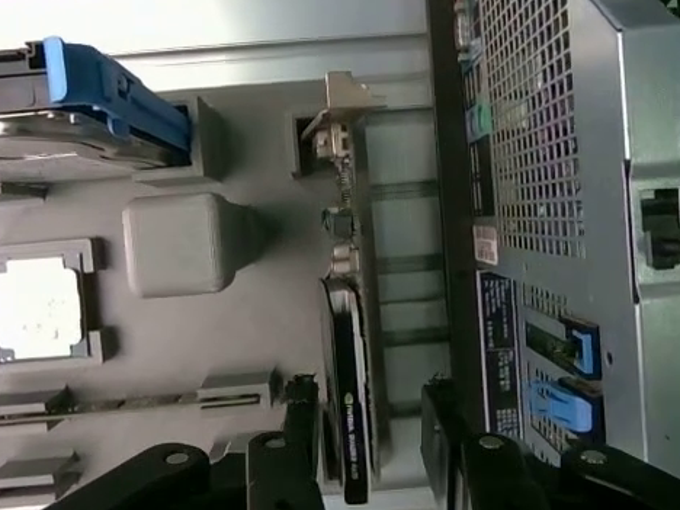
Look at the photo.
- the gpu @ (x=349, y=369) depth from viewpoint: 23.0 cm.
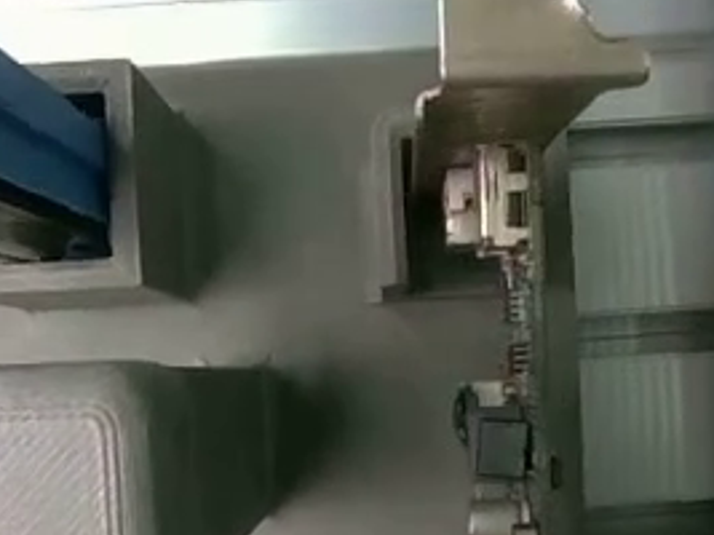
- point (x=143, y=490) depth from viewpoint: 7.8 cm.
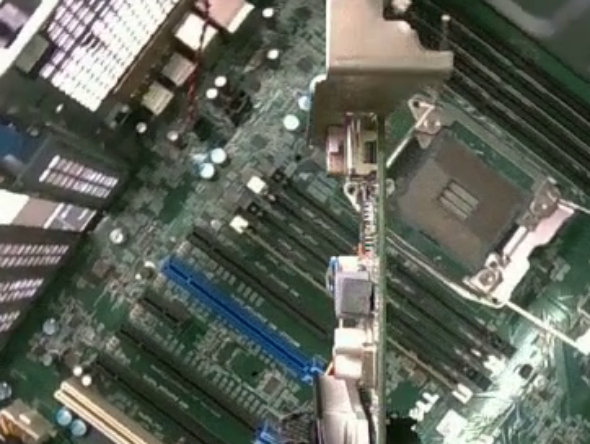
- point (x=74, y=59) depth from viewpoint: 25.1 cm.
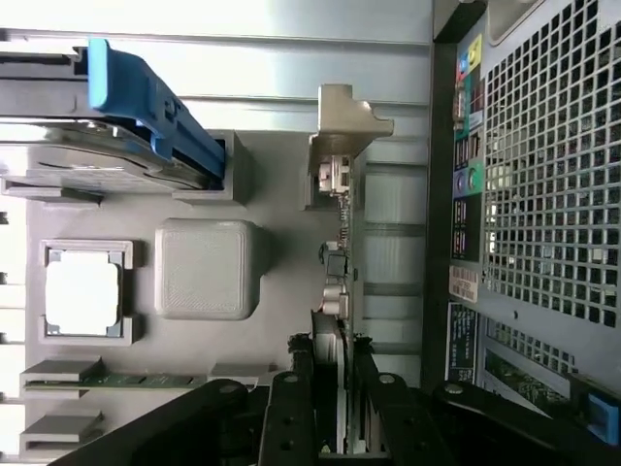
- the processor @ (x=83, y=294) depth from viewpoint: 22.9 cm.
